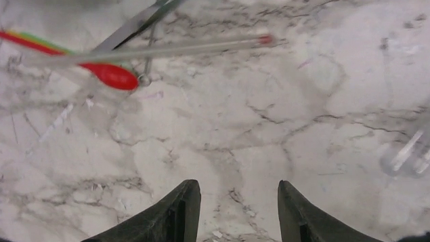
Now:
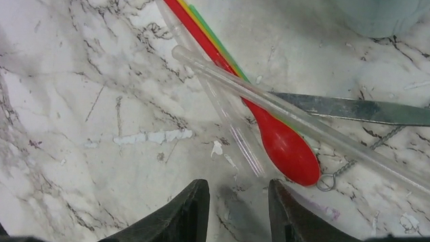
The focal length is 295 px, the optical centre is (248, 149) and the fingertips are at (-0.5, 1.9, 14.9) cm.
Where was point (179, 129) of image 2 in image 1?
[65, 108]
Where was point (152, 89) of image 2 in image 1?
[37, 96]
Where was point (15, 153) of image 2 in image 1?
out of view
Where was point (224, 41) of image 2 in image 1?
[51, 40]
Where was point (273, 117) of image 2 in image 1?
[100, 64]
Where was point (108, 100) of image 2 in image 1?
[20, 121]
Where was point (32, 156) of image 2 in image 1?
[4, 188]
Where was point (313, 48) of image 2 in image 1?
[94, 13]
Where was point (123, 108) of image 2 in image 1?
[30, 118]
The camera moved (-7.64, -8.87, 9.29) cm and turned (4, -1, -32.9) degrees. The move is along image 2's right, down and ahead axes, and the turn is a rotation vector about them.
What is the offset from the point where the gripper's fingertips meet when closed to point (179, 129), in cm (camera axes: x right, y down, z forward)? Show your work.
Same point in image 1: (65, 108)
Lens distortion: small
Without the rotation = (65, 108) rotated by (-4, 1, 32.9) degrees = (119, 39)
Shift in y = 39 - 129 = -90 px
Pixels from centre = 39 - 149 = -110 px
Depth = (focal length × move down - pixels from centre × move ahead) / shift = (295 × (-8.87) - (-110) × 9.29) / (-90) = (-2616.65 - (-1021.9)) / (-90) = -1594.75 / (-90) = 17.7 cm
Right of the camera = (x - centre x) × depth / focal length = (179 - 248) × 17.7 / 295 = -4.1 cm
Down from the camera = (y - centre y) × depth / focal length = (129 - 149) × 17.7 / 295 = -1.2 cm
Offset = (right, down, depth) - fingertips = (-4.1, -1.2, 17.7) - (-0.5, 1.9, 14.9) = (-3.6, -3.1, 2.8) cm
Between the fingers? no
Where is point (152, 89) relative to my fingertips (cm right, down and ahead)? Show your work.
Same point in image 1: (37, 96)
Lens distortion: small
Without the rotation = (37, 96) rotated by (-4, 1, 32.9) degrees = (104, 16)
Shift in y = 16 - 89 = -73 px
Pixels from centre = 16 - 149 = -133 px
Depth = (focal length × move down - pixels from centre × move ahead) / shift = (295 × (-8.87) - (-133) × 9.29) / (-73) = (-2616.65 - (-1235.57)) / (-73) = -1381.08 / (-73) = 18.9 cm
Right of the camera = (x - centre x) × depth / focal length = (152 - 248) × 18.9 / 295 = -6.2 cm
Down from the camera = (y - centre y) × depth / focal length = (89 - 149) × 18.9 / 295 = -3.8 cm
Offset = (right, down, depth) - fingertips = (-6.2, -3.8, 18.9) - (-0.5, 1.9, 14.9) = (-5.7, -5.7, 4.0) cm
Between the fingers? no
